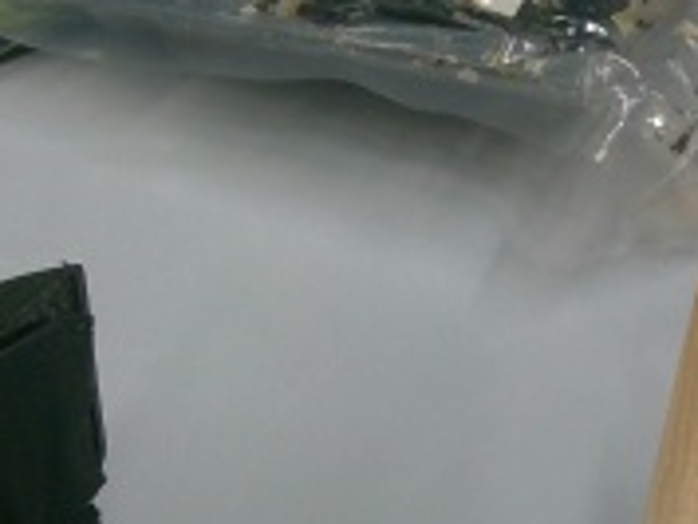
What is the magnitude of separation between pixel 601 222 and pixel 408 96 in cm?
5.9

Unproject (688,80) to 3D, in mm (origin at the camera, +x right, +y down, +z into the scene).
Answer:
(87, -47, 213)

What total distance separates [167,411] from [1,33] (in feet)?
0.441

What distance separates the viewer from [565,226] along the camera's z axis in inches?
8.44

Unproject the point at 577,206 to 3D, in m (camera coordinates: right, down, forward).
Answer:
(0.060, -0.014, 0.221)

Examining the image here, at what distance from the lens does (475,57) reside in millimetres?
207

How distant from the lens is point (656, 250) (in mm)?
209

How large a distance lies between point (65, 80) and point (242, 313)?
10.5 centimetres

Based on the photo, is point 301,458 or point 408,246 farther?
point 408,246

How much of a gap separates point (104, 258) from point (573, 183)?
0.121 metres

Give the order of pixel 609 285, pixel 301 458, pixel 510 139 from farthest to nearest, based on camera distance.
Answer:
pixel 510 139, pixel 609 285, pixel 301 458

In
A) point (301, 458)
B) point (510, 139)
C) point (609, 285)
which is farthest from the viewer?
point (510, 139)

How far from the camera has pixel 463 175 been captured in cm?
22.8

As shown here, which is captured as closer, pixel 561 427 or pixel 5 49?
pixel 561 427

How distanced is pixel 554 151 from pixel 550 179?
0.013 meters

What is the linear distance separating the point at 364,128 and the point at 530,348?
0.087 meters

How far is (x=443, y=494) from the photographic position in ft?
0.519

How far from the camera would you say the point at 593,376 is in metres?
0.180

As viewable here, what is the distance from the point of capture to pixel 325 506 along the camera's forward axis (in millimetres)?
156

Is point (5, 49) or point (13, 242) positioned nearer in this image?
point (13, 242)

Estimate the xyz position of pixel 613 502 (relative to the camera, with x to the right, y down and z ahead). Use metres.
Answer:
(0.050, 0.046, 0.158)

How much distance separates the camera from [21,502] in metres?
0.077

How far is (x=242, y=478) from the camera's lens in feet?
0.523
